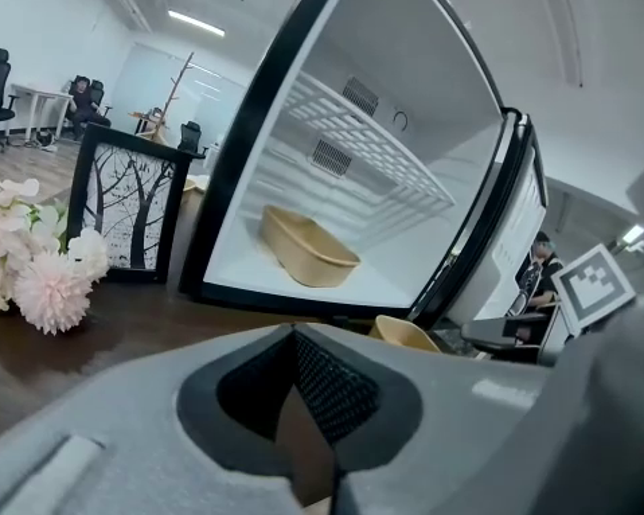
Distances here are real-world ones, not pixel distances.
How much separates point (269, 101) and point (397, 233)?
396mm

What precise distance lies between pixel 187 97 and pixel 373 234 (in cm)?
495.3

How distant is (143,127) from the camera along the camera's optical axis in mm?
2494

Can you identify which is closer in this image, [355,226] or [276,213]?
[276,213]

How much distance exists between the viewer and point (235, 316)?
0.234 metres

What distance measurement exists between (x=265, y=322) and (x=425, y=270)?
1.026 feet

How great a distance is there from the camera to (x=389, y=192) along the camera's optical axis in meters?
0.486

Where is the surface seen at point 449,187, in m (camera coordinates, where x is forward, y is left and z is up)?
(0.367, -0.262, 0.132)

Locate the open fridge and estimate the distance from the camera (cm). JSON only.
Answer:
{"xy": [387, 58], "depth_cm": 25.6}

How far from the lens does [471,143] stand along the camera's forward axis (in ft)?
1.083

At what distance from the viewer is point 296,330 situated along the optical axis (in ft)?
0.349

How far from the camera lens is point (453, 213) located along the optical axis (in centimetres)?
35.9

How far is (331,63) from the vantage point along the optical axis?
28.5 centimetres

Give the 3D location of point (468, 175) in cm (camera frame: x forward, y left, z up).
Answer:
(33.8, -29.1, 14.8)

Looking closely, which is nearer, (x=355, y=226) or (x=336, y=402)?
(x=336, y=402)

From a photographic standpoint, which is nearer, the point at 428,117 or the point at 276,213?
the point at 276,213

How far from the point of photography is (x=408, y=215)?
0.437 meters

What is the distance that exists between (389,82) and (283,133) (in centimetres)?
26.2
